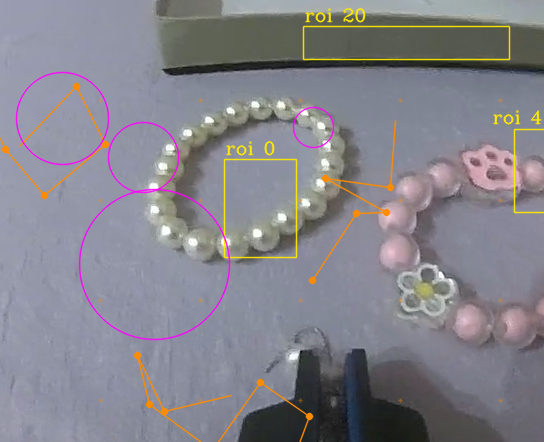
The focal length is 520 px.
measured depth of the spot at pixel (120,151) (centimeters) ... 18.4
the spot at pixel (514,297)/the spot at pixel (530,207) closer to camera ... spot at pixel (514,297)
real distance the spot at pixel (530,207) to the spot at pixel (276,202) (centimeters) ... 8.8
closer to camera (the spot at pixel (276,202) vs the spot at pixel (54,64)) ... spot at pixel (276,202)
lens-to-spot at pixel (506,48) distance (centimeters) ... 20.8
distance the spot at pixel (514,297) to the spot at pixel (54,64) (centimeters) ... 22.0
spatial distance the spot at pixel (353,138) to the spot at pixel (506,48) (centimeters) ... 9.2
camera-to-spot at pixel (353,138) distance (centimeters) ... 18.7
